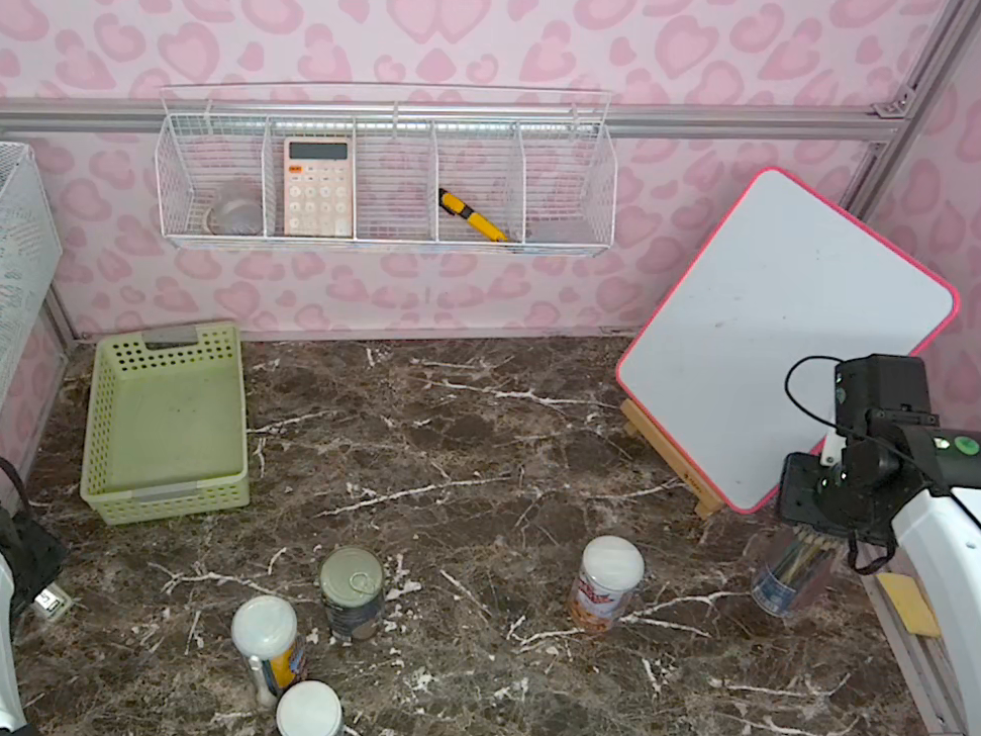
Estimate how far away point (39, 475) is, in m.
1.07
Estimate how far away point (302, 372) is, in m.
1.19
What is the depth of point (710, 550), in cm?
98.7
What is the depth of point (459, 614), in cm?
93.2
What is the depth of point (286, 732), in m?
0.78
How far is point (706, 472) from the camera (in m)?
0.99
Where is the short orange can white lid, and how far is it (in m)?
(309, 712), 0.787 m
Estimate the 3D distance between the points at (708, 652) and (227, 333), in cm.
78.6
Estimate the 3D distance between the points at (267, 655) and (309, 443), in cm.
39.7
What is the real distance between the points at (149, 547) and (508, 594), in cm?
47.2
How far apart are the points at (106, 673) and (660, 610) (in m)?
0.67
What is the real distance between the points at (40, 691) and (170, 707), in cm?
15.4
